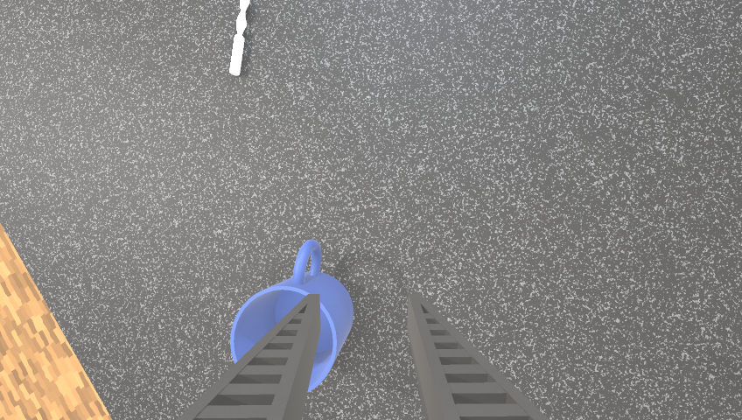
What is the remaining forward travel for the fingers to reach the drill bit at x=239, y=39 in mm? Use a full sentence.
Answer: In the pointing direction, the distance still to close between the jaws and the drill bit at x=239, y=39 is 294mm.
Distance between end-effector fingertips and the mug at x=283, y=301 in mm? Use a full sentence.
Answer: Distance from the claw tips to the mug at x=283, y=301 is estimated at 254mm.
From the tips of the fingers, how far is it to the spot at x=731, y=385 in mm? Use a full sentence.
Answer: The spot at x=731, y=385 sits 409mm from the gripper's fingertips.
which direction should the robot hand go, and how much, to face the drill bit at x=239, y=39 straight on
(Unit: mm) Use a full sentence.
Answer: To face the drill bit at x=239, y=39 head-on, the hand should translate 139mm to the left and 161mm up.
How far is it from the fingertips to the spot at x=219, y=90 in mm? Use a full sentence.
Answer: The gap from the gripper tips to the spot at x=219, y=90 is around 352mm.
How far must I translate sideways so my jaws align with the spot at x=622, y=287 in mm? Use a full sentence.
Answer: Measured left/right from the fingertips, the spot at x=622, y=287 sits 252mm to the right.
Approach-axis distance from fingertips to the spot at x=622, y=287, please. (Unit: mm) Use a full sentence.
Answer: For the fingertips to be even with the spot at x=622, y=287, the arm must advance 183mm.
